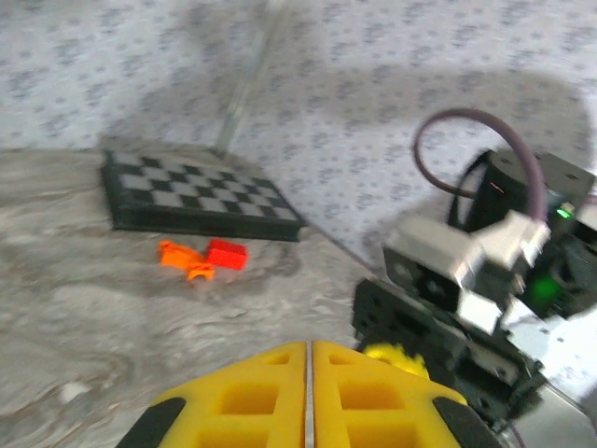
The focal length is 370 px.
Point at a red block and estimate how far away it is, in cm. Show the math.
Location: (225, 254)
Endpoints: (207, 250), (247, 258)
Size in the image = √((247 − 207)² + (258 − 250)²) = 41 px
Actual size ≈ 6.2 cm
Distance from the camera = focal length × actual size ÷ size in the image = 370 × 6.2 ÷ 41 = 56.0 cm
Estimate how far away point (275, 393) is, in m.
0.069
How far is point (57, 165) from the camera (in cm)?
59.4
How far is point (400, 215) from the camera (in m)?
0.826
